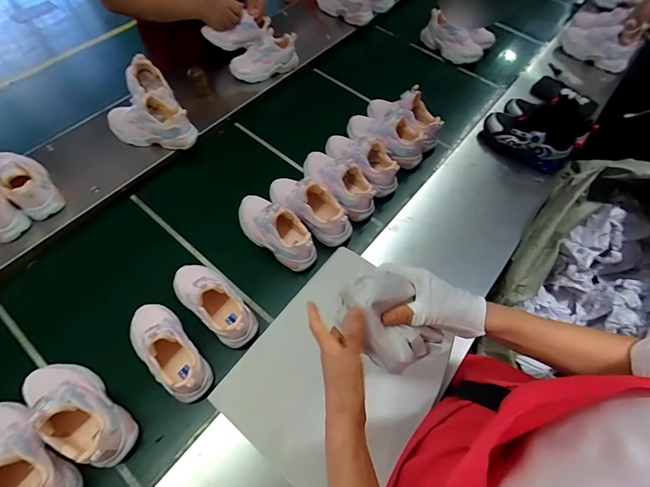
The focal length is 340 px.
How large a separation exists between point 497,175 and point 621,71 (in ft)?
1.689

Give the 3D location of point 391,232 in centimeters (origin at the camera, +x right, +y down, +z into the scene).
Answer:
(14.0, -2.2, 72.2)

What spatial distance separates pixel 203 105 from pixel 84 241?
443 millimetres

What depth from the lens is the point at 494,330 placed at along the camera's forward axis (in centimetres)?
38.0

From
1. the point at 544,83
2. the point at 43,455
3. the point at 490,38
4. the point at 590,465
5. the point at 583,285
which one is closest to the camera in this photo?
the point at 590,465

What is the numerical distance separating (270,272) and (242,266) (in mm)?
60

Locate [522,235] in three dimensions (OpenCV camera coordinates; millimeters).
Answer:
(421, -16, 729)

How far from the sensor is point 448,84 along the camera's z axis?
106.9 cm

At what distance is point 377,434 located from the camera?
20.77 inches

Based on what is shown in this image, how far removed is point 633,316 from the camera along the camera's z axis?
725 millimetres

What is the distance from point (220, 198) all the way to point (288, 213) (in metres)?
0.316

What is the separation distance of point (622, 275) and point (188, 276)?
0.943 metres

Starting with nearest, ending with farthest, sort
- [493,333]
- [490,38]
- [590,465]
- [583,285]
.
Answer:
[590,465], [493,333], [583,285], [490,38]

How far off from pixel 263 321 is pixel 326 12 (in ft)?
3.224

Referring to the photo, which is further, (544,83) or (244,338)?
(544,83)

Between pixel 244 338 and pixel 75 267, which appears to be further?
pixel 75 267

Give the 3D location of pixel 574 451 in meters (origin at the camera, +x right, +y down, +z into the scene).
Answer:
(0.171, 0.142, 0.234)

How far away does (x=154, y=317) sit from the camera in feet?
1.972

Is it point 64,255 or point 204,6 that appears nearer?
point 64,255

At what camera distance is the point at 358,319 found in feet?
1.097

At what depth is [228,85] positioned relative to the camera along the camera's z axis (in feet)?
3.169

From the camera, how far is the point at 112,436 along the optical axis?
1.641 feet

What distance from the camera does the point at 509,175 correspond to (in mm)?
836
